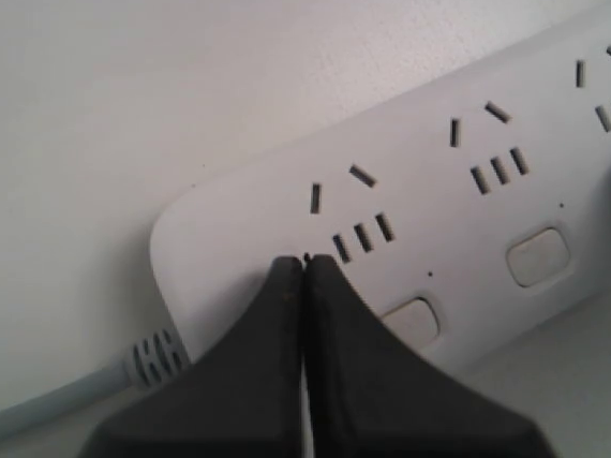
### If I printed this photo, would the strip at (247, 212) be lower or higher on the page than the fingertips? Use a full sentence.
The strip at (247, 212) is higher in the photo.

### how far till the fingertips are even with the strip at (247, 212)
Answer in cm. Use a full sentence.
The approach-axis offset between the TCP and the strip at (247, 212) is 1.9cm.

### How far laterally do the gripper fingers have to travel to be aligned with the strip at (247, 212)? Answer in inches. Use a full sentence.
The sideways correction needed to align the end effector with the strip at (247, 212) is 0.6in left.

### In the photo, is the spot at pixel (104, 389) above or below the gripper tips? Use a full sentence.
In the photo, the spot at pixel (104, 389) is below the gripper tips.

